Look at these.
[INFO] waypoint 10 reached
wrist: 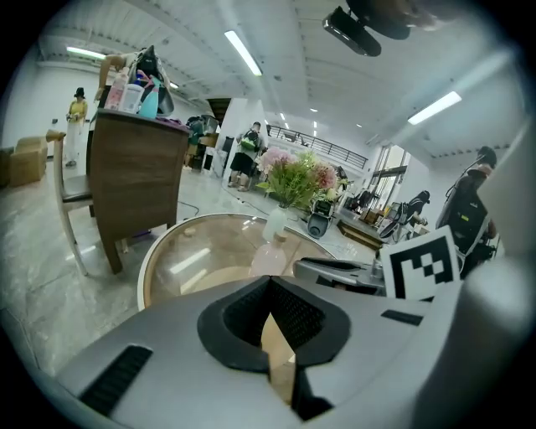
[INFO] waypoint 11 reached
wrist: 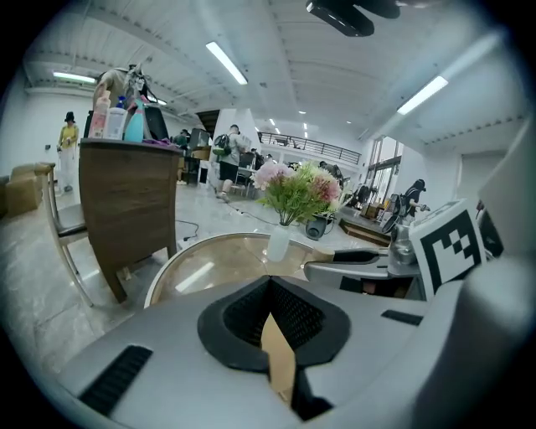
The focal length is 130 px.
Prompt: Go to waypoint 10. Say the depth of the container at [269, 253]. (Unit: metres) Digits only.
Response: 0.27

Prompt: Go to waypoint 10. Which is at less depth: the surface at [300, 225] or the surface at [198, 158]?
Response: surface at [300, 225]

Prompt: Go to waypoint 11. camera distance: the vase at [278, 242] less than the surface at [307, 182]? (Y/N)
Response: N

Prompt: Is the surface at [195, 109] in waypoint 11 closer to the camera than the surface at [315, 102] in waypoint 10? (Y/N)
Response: N

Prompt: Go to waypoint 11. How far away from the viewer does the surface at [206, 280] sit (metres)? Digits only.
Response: 0.32

